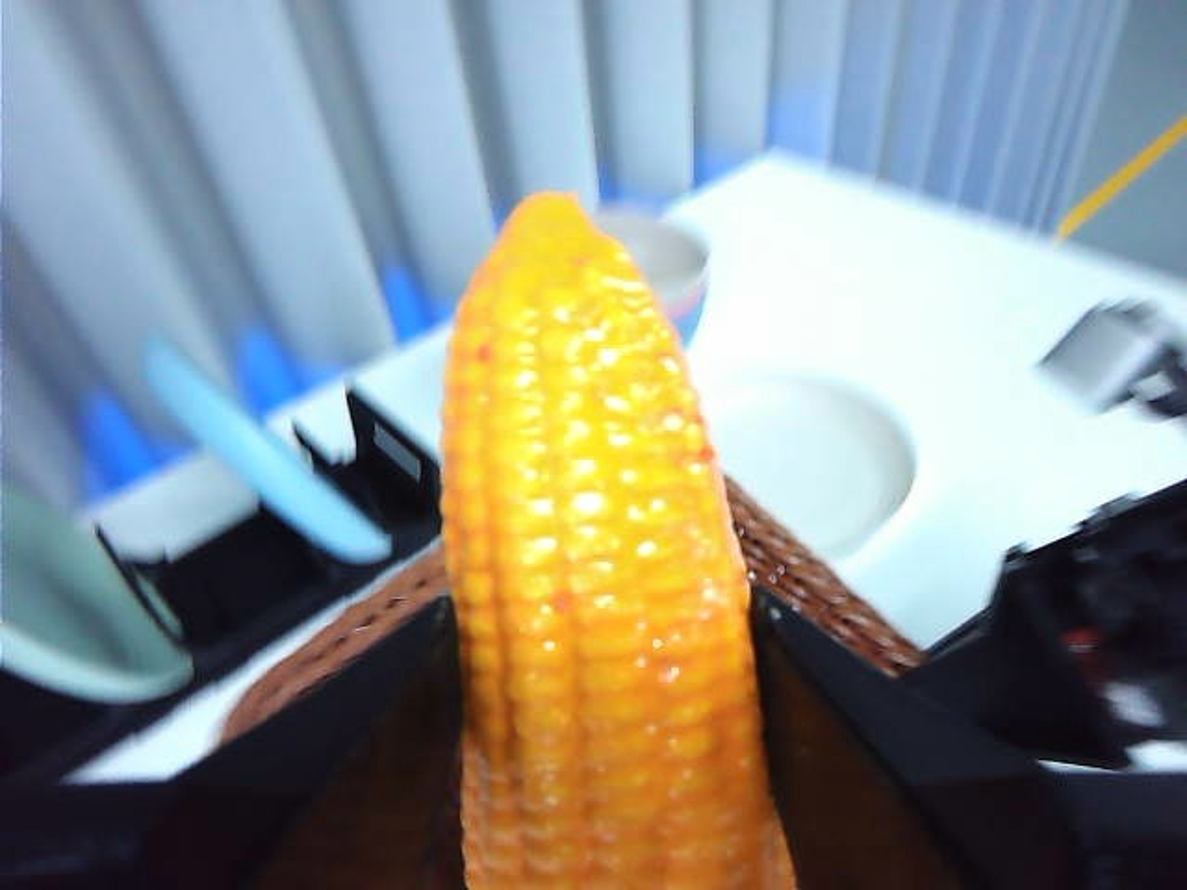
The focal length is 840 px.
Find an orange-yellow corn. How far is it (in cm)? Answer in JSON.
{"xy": [594, 559], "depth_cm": 11.0}
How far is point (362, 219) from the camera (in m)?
0.746
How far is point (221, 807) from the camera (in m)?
0.063
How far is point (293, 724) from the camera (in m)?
0.089
